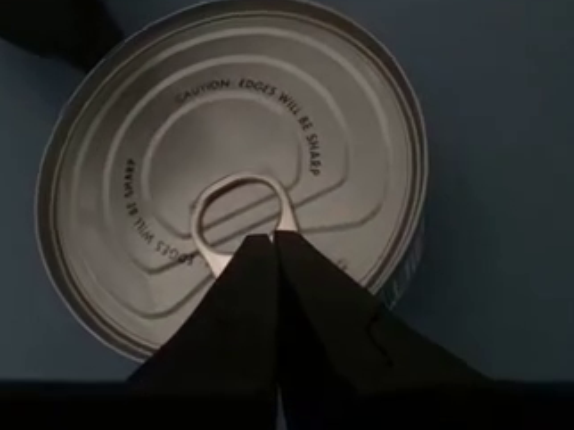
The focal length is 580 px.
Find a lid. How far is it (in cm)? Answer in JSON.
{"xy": [255, 88], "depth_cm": 12.2}
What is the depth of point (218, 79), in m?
0.13
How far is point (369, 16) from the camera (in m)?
0.15
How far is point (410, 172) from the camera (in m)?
0.11
